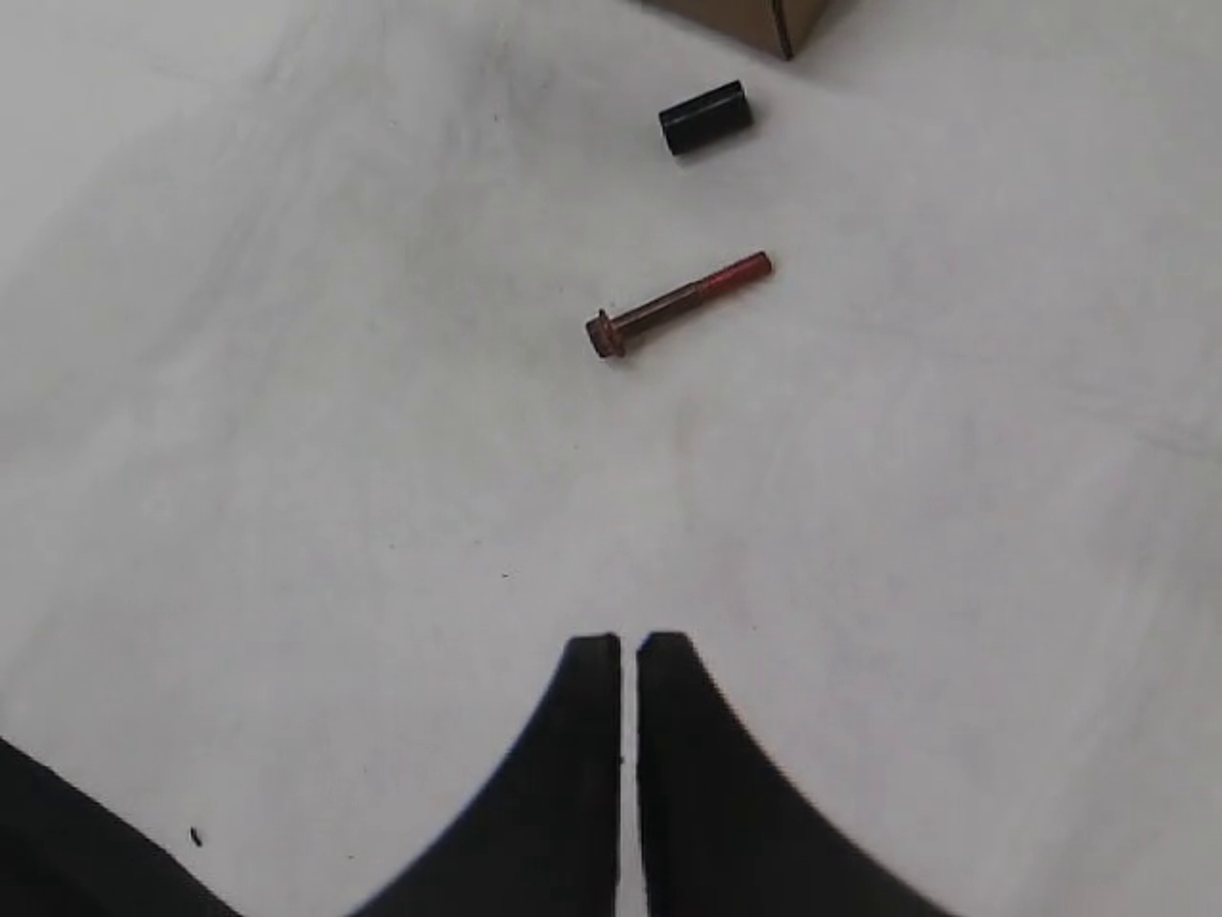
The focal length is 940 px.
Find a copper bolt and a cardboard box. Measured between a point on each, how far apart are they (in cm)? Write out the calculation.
Copper bolt: pixel (608, 333), depth ≈ 36.5 cm
Cardboard box: pixel (774, 27), depth ≈ 35.4 cm
Gap across the image ≈ 12.9 cm
Depth gap = 36.5 - 35.4 = 1.1 cm
Total distance = √(gap across the image² + depth gap²) = √(12.9² + 1.1²) = 12.9 cm
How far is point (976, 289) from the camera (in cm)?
33.7
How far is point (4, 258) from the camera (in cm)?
47.8
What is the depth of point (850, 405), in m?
0.342
